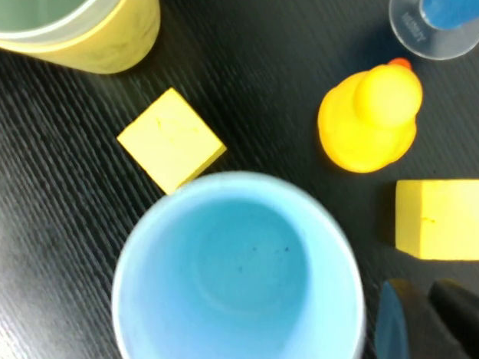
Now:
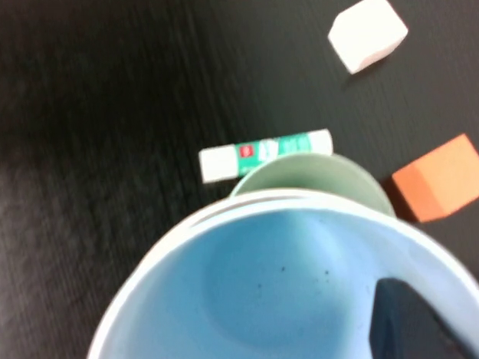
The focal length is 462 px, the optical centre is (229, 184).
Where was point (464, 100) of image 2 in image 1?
out of view
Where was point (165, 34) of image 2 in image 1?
out of view
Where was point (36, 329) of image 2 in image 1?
out of view
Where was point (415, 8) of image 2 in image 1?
out of view
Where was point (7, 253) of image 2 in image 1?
out of view
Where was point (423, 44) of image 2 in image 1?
out of view
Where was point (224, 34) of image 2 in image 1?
out of view
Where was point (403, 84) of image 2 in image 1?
out of view
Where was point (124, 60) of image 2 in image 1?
out of view
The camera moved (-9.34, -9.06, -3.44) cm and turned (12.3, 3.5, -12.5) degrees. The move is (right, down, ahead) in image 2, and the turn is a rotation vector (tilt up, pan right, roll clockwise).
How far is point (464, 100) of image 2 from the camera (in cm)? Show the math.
Same point in image 1: out of view, so can't triangulate
Estimated depth ≈ 35.0 cm
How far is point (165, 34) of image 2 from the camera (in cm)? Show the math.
Same point in image 1: out of view, so can't triangulate
Estimated depth ≈ 34.7 cm
